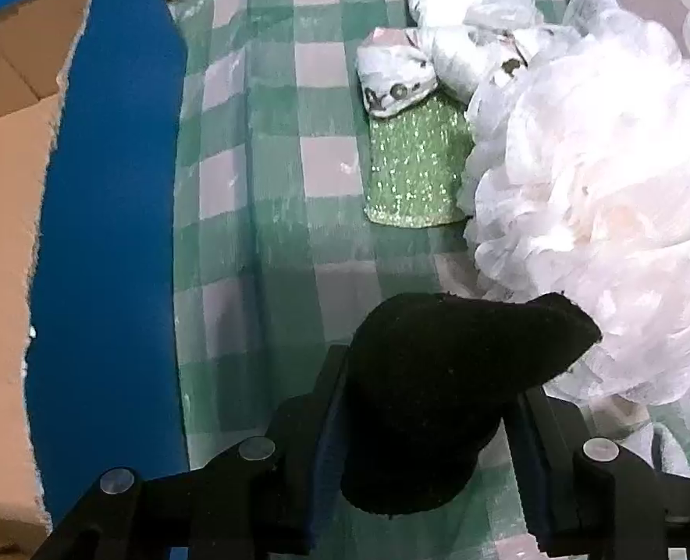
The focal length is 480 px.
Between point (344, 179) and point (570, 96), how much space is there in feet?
0.42

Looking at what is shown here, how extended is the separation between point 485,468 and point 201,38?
297 mm

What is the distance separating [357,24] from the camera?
10.49 inches

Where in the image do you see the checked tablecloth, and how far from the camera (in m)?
[287,209], 0.227 m

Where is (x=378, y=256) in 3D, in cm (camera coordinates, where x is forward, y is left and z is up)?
(22.4, -1.6, 1.1)

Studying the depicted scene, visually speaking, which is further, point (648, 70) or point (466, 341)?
point (648, 70)

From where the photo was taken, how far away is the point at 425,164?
232mm

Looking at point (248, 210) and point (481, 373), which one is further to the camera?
point (248, 210)

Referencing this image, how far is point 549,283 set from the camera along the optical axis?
14.3cm

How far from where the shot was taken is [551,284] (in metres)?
0.14

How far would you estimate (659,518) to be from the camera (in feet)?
0.18

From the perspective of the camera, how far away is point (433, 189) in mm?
230

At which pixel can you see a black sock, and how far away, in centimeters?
[442, 388], 8.6 centimeters

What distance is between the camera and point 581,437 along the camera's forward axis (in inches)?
3.17

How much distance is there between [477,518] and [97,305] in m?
0.17

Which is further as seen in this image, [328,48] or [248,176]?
[328,48]

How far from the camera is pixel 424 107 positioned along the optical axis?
235mm

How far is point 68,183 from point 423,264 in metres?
0.16

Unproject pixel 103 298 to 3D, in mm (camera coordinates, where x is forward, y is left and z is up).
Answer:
(156, 87, -8)
